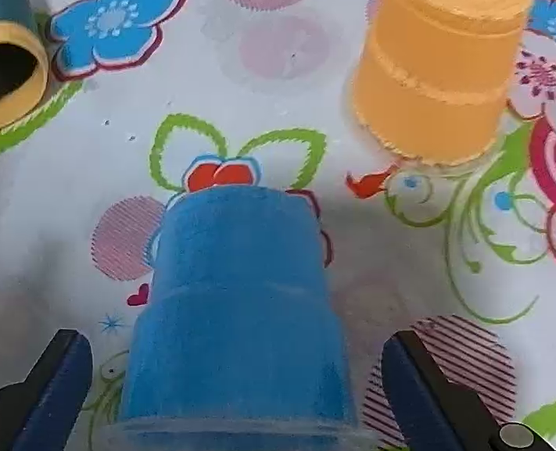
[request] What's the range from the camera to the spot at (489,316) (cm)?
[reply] 17.0
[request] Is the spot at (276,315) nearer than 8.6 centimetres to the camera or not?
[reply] no
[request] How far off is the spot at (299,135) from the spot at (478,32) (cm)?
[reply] 9.4
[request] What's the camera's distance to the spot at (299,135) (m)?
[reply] 0.208
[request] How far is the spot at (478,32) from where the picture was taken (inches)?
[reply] 5.3
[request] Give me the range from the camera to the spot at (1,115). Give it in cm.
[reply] 22.1
